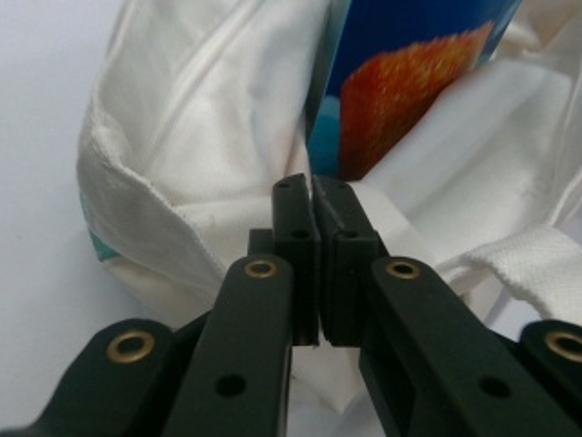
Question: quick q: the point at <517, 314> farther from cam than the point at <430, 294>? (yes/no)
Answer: yes

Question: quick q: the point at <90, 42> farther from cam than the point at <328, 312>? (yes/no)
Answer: yes

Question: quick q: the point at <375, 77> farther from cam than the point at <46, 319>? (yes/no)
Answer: no

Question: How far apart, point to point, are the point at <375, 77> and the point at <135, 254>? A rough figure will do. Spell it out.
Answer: one hundred two millimetres

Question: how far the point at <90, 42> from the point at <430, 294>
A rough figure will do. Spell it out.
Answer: two hundred eighty-seven millimetres

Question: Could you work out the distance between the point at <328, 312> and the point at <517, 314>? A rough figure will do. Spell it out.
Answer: one hundred fifty-six millimetres

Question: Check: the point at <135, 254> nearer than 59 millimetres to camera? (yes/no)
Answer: no

